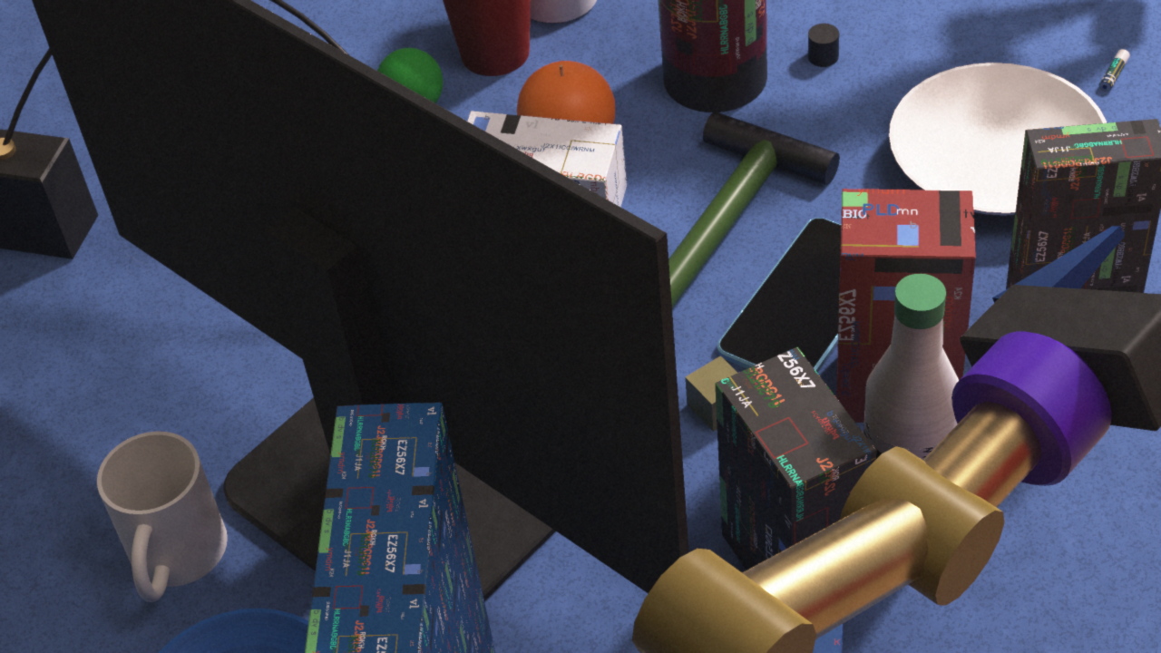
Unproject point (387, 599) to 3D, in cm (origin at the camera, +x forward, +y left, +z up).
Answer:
(98.0, 9.7, -13.7)

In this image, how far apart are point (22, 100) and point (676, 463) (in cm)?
71.0

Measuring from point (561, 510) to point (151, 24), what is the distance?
386mm

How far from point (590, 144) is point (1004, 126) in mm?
343

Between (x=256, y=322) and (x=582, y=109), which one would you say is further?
(x=582, y=109)

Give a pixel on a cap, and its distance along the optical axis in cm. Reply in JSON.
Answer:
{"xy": [823, 44], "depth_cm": 163.7}

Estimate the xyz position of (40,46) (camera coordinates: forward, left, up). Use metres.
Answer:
(1.759, 0.485, 0.252)

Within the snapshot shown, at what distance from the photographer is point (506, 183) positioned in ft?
3.29

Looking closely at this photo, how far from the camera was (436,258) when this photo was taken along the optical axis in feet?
3.64

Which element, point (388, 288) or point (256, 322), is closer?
point (388, 288)

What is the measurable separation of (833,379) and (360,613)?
1.815 ft

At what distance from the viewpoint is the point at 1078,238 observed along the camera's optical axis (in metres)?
1.35

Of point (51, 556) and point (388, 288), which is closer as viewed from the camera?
point (388, 288)

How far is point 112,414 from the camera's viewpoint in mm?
1466

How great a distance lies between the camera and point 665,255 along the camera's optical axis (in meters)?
0.95

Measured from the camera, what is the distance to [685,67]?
1603mm

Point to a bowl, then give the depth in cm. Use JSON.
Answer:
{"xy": [981, 128], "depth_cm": 158.6}

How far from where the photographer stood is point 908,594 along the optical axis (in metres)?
1.31

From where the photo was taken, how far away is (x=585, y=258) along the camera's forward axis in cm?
99.6
